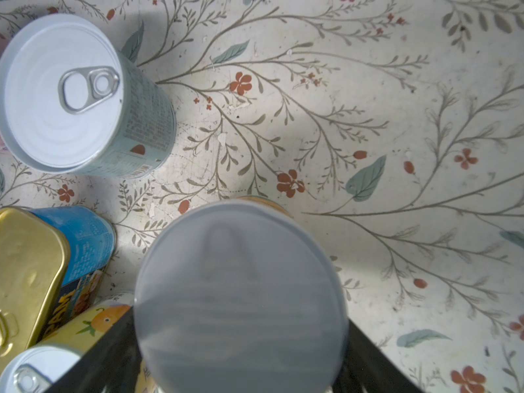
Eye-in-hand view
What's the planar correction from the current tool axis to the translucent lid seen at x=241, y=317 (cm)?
Right by 0.3 centimeters, then up by 2.2 centimeters.
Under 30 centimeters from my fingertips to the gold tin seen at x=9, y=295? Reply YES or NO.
YES.
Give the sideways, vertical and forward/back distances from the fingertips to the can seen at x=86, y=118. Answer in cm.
Left by 7.3 centimeters, then up by 6.8 centimeters, then forward by 5.5 centimeters.
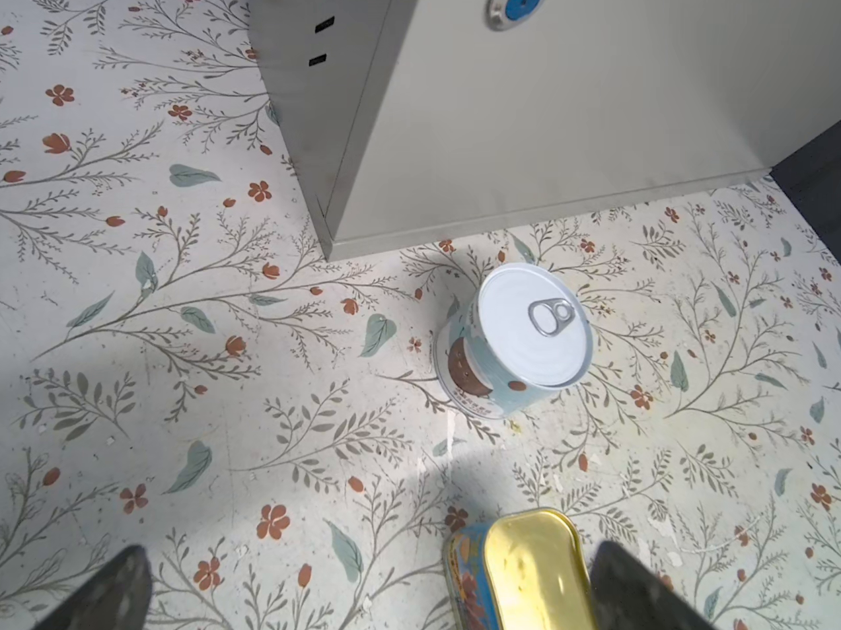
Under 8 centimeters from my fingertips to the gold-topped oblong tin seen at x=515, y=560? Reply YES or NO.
NO.
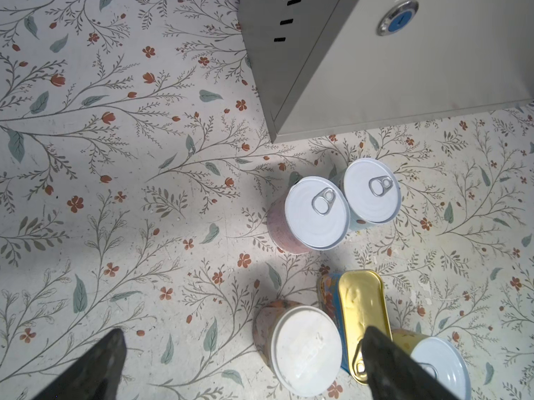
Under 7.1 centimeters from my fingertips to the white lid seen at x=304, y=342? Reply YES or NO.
NO.
